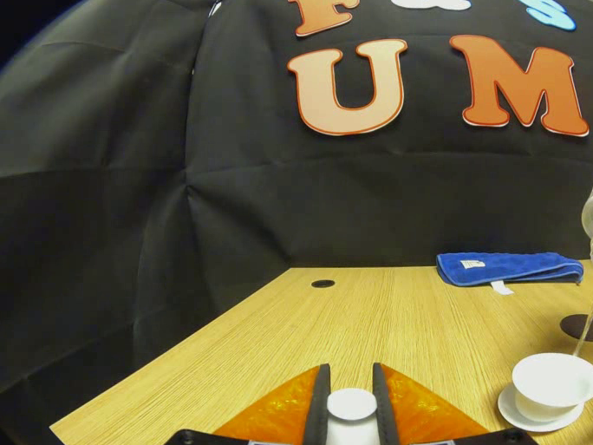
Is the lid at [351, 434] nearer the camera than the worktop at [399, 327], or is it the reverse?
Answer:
lid
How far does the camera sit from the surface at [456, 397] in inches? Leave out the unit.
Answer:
7.5
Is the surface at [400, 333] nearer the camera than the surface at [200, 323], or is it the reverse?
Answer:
surface at [400, 333]
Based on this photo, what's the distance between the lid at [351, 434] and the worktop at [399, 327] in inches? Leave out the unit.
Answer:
13.6
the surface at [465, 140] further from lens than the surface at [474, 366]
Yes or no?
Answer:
yes
